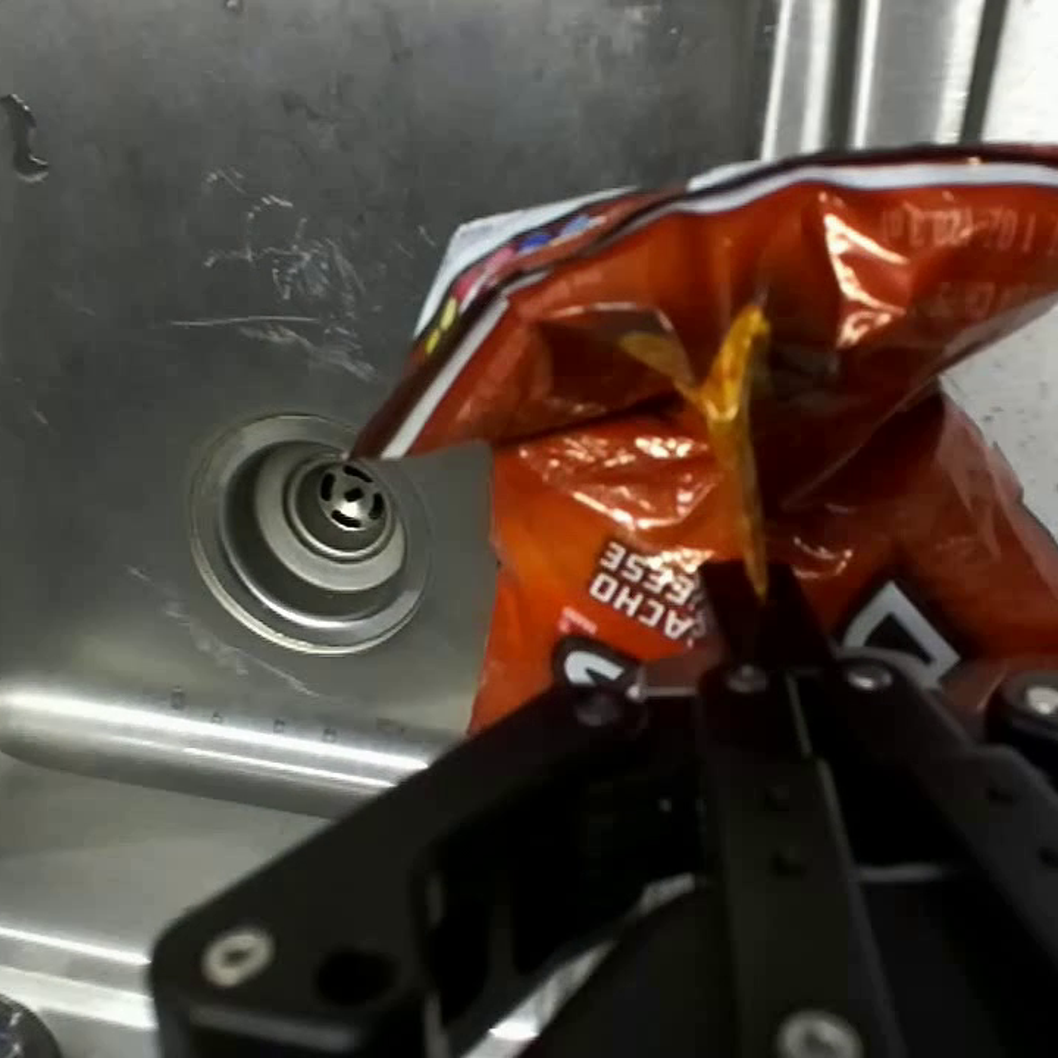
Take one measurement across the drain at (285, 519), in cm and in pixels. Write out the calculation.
Physical span ≈ 11.6 cm
Endpoints: (205, 458), (409, 614)
Apparent span = √((409 - 205)² + (614 - 458)²) = 257 px
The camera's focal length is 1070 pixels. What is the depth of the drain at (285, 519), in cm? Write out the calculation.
Depth = focal length · physical span / apparent span = 1070 · 11.6 / 257 = 48.3 cm
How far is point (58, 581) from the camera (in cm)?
51.4
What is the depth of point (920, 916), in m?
0.092
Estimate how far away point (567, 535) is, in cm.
16.4
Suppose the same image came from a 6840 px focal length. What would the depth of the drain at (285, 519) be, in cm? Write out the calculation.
Depth = focal length · physical span / apparent span = 6840 · 11.6 / 257 = 308.7 cm
